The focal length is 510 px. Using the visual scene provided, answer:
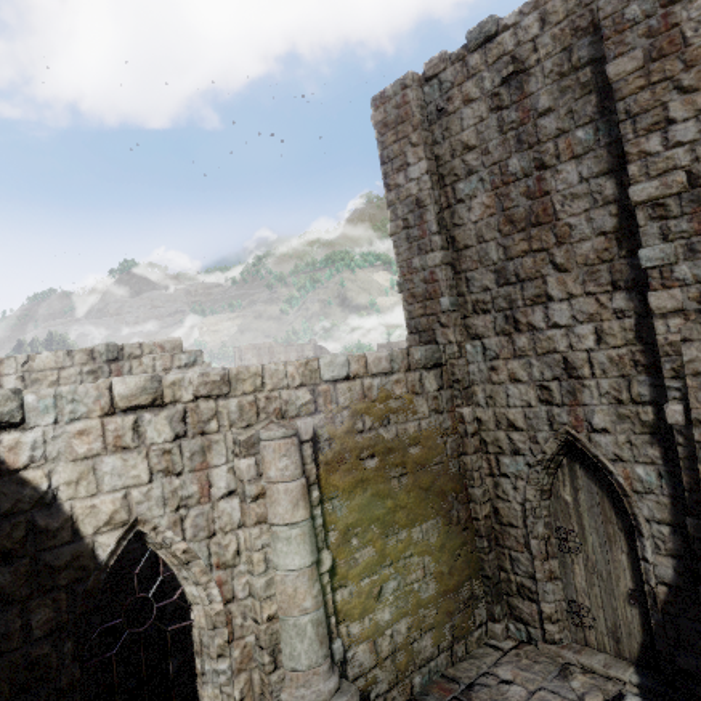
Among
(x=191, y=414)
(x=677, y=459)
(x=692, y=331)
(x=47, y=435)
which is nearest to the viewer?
(x=47, y=435)

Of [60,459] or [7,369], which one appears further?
[7,369]

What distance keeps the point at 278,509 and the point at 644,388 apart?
240 inches

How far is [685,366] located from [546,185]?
3813mm

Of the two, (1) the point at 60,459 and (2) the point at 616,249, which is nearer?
(1) the point at 60,459

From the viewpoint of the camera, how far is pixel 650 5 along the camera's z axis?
763cm

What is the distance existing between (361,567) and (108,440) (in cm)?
482

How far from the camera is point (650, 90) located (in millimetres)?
7766

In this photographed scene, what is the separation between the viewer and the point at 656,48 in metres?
7.64

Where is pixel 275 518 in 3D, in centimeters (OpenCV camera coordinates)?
(-113, 242, 752)

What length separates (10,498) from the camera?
5.64 meters

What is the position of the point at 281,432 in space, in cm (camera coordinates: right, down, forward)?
(-105, 118, 756)

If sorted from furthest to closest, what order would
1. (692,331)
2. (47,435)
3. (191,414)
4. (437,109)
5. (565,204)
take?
(437,109) → (565,204) → (692,331) → (191,414) → (47,435)

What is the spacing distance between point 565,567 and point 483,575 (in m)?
1.58

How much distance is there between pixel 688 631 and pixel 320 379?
6.88m

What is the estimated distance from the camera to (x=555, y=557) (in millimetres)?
10472

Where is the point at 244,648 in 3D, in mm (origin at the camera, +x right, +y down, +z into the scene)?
(-1529, 4178, 7398)

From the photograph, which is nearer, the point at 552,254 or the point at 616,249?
the point at 616,249

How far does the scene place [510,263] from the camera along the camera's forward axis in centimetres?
1017

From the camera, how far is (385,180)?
11.8 meters

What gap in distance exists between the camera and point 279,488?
749 cm

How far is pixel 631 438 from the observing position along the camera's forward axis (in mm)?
8958

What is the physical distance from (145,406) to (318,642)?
4.15 meters
